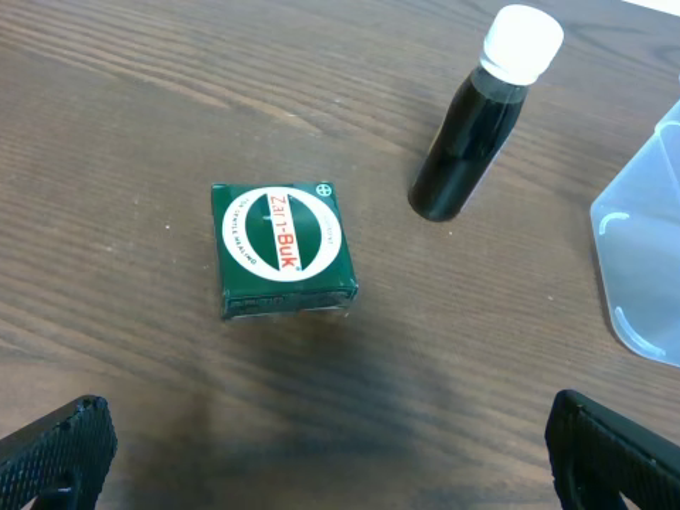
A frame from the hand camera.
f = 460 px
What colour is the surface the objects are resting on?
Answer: Brown
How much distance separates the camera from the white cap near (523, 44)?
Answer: It's 197 millimeters away.
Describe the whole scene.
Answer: A small green Zam-Buk box and a dark bottle with a white cap rest on a brown wood-grain surface. Part of a translucent plastic container shows at the right edge. Two black gripper fingers reach in from the bottom corners.
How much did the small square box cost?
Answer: Can't tell from the photo.
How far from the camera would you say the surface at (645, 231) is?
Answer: Roughly 259 millimeters.
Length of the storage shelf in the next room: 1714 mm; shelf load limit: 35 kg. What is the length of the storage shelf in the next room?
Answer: 1714 mm
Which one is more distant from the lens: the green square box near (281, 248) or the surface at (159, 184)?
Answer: That's the surface at (159, 184).
